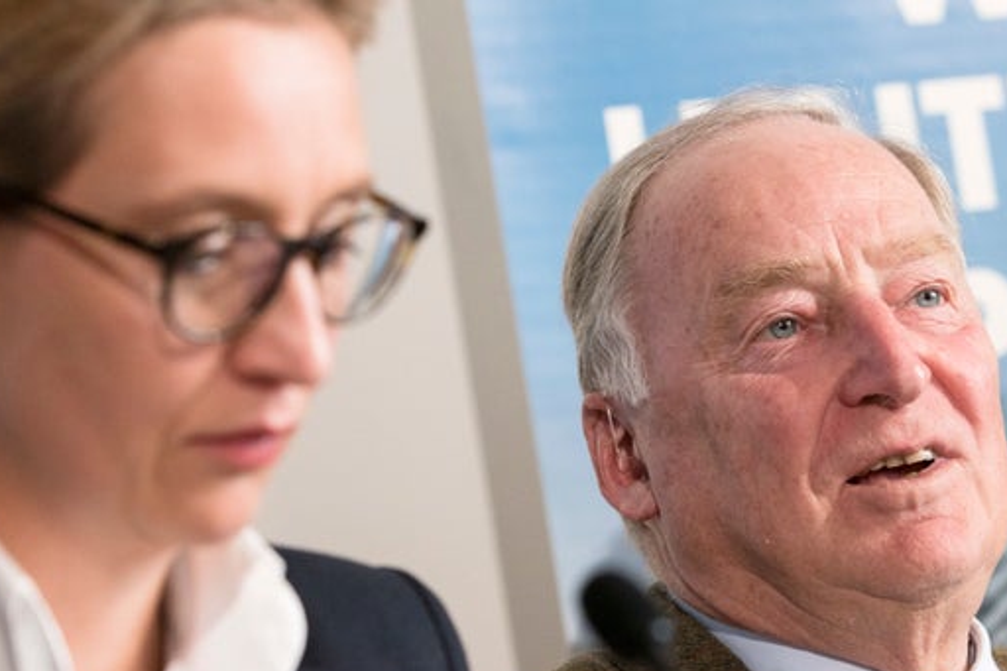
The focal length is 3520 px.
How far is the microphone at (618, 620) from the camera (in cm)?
121.0
